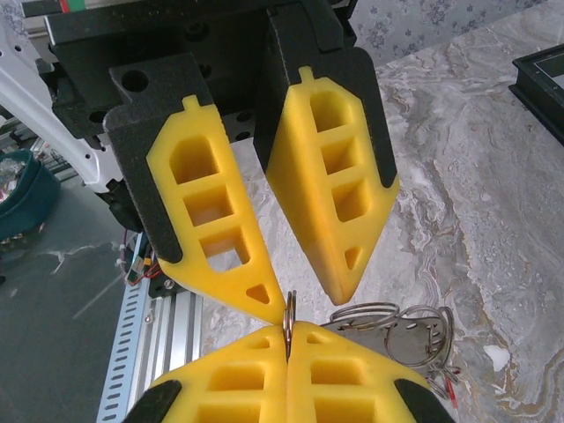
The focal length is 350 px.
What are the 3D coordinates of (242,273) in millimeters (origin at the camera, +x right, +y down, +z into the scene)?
(-10, 16, 89)

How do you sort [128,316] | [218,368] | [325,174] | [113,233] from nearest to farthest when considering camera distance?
1. [218,368]
2. [325,174]
3. [128,316]
4. [113,233]

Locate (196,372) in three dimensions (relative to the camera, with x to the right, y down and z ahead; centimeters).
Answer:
(-1.7, 3.2, 6.7)

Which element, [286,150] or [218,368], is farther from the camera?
[286,150]

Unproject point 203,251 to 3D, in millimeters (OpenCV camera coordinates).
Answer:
(-20, 10, 85)

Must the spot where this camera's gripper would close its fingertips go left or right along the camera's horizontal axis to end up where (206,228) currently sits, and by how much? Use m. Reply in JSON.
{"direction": "left", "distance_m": 0.020}

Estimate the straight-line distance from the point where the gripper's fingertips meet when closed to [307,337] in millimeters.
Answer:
12

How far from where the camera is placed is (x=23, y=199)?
25.40 inches

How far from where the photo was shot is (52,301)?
0.542 metres

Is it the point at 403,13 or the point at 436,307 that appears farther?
the point at 403,13

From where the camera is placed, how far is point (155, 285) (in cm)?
47.6

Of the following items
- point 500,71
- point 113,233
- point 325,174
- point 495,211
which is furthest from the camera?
point 113,233

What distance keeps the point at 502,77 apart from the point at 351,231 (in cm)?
55.6

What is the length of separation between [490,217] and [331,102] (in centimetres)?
35.7

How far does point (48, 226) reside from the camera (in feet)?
2.255

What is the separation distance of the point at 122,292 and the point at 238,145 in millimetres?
313

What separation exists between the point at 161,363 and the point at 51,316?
243mm

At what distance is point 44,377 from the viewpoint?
455 millimetres

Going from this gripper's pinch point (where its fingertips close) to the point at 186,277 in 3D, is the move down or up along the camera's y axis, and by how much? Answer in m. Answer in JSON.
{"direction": "up", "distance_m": 0.019}

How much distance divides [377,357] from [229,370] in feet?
0.103

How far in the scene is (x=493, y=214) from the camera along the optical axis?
0.378 meters

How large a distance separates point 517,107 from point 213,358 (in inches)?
21.21

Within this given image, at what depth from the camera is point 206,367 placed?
0.070 m

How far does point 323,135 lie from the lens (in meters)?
0.092

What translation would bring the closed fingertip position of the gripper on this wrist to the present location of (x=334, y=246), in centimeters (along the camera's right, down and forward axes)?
(1.3, -2.6, 0.2)

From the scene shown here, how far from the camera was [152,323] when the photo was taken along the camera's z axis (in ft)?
1.464

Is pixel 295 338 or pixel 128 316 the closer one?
pixel 295 338
